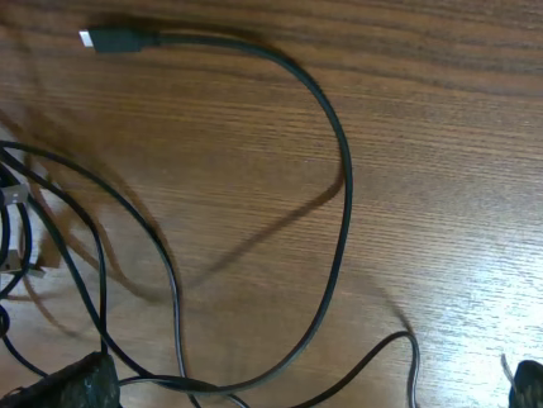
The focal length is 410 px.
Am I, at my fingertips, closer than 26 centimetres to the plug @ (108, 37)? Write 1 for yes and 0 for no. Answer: 1
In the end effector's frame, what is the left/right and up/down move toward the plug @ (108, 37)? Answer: left by 10.3 centimetres, up by 7.3 centimetres
